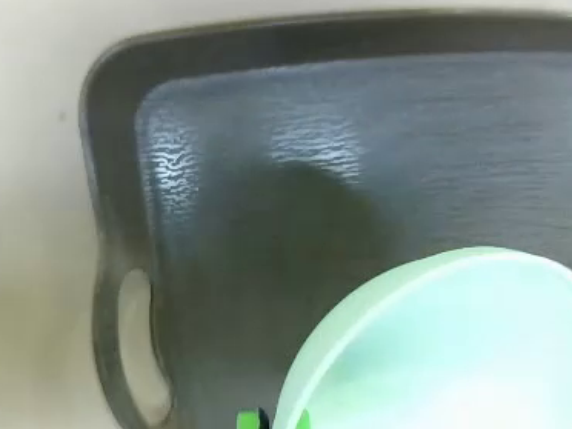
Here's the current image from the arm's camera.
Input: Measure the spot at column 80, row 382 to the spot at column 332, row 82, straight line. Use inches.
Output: 7.7
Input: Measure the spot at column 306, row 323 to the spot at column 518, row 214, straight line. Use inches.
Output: 5.4
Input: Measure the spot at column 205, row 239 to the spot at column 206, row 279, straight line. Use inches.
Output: 0.8
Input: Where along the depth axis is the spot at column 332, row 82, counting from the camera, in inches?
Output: 10.3
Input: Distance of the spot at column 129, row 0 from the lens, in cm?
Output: 22.8
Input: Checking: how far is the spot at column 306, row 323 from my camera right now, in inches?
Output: 11.1
